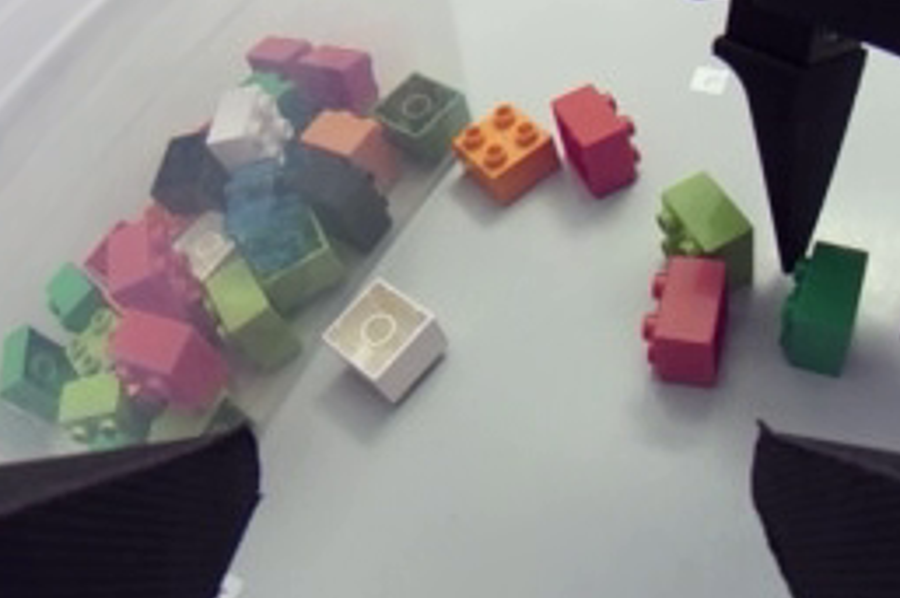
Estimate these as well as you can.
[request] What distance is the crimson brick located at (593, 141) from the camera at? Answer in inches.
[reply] 11.7
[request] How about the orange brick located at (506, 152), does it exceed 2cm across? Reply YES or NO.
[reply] YES
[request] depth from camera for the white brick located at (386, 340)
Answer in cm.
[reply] 27.9
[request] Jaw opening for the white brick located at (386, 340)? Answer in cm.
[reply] 3.9
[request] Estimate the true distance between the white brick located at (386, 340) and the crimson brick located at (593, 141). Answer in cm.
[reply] 10.7
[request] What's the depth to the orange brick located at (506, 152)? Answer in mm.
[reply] 317
